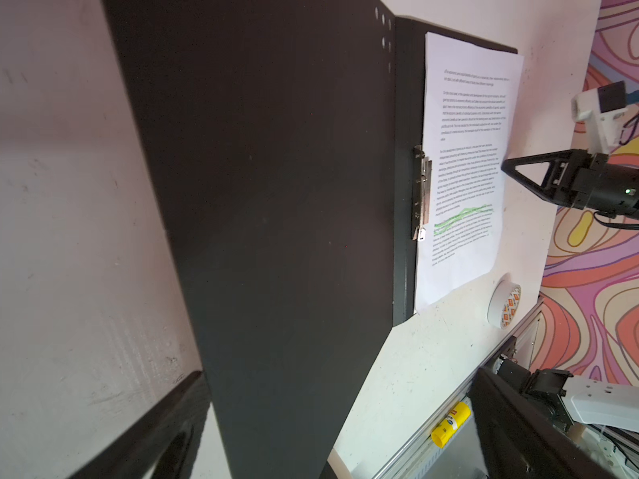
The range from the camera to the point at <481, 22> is 30 centimetres.
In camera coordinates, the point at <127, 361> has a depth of 18 centimetres.
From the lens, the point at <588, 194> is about 30 centimetres away.
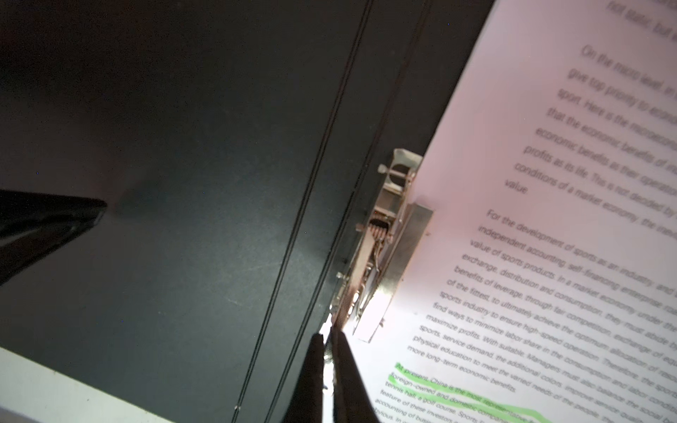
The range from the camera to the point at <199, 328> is 14 centimetres.
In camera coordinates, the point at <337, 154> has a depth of 10 centimetres.
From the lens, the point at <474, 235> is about 10 centimetres away.
